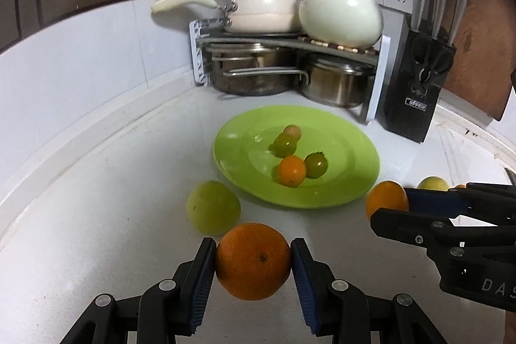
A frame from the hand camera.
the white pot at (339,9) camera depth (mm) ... 244
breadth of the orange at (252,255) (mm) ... 38
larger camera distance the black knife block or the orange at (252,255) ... black knife block
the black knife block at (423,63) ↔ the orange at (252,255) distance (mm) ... 373
